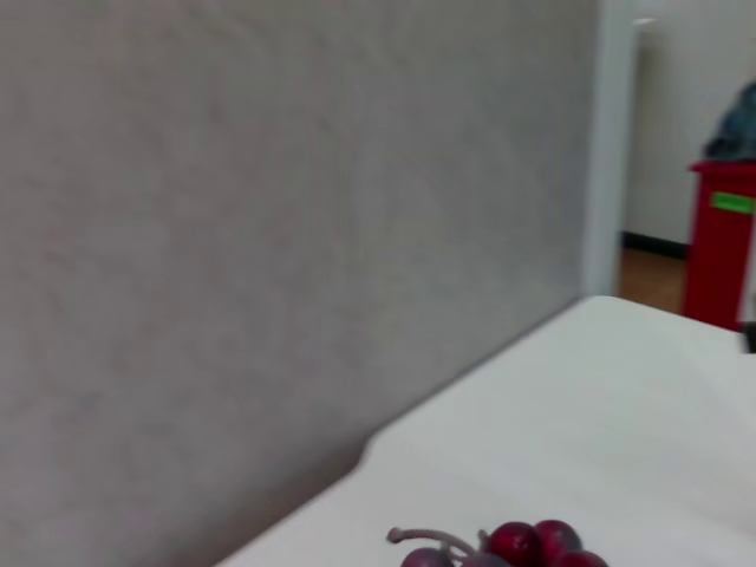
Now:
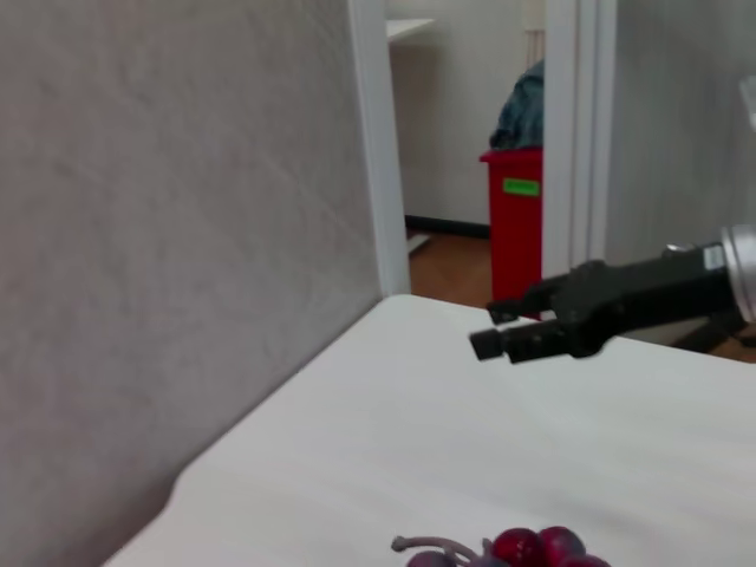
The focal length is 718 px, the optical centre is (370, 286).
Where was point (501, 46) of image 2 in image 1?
[724, 53]
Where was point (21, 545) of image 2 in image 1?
[233, 474]
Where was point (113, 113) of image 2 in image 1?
[368, 79]
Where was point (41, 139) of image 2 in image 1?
[305, 97]
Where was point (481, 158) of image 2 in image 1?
[691, 167]
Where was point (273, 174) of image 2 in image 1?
[498, 155]
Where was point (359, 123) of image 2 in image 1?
[589, 112]
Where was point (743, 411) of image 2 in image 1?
out of view
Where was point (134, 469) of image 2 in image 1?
[334, 424]
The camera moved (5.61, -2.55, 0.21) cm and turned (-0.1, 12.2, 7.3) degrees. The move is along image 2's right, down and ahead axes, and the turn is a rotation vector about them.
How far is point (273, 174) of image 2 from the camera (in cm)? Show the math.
Same point in image 1: (498, 155)
Lens distortion: small
Corrected for the turn = (498, 155) rotated by (0.1, -12.2, -7.3) degrees = (327, 150)
Disparity in x = 327 - 273 = 54 px
Pixels from centre = 327 - 370 = -43 px
Depth = (focal length · move right - pixels from centre · move ahead) / disparity = (718 · 5.61 - (-43) · 0.21) / 54 = (4027.98 - (-9.03)) / 54 = 4037.01 / 54 = 74.8 cm
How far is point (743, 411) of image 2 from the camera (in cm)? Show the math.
Same point in image 1: out of view, so can't triangulate
Estimated depth ≈ 71.3 cm
